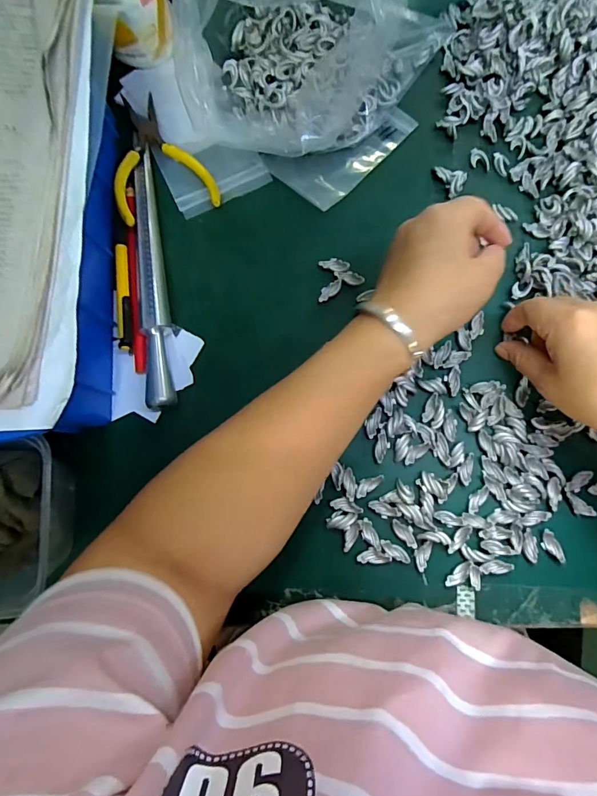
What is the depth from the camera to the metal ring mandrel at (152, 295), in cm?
34.1
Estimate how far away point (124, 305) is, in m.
0.333
